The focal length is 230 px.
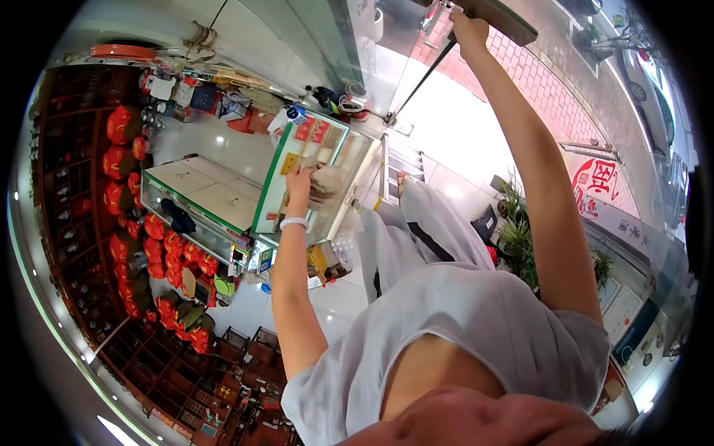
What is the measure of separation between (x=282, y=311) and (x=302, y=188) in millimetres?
266

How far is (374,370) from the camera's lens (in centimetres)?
21.3

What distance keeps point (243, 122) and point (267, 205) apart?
1.158 m

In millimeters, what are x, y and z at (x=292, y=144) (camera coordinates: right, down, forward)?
(-394, -488, 1326)

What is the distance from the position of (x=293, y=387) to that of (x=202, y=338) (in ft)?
11.665

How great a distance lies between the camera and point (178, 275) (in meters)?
2.356

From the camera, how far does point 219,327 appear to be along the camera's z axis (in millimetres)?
2792

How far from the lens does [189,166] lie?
1.839 metres

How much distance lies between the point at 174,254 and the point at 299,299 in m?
2.871

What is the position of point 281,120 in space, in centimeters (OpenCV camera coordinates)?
(-64.7, -89.4, 177.6)

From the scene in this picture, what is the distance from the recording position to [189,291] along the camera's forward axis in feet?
7.475

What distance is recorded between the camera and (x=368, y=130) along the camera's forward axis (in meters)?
2.037

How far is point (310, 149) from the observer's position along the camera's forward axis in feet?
4.671

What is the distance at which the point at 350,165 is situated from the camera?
1702 millimetres

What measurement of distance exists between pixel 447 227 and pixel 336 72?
1473mm

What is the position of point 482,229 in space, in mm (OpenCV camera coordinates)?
(1301, 73, 2079)

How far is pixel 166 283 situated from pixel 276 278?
317.2 cm

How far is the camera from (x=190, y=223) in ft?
4.848
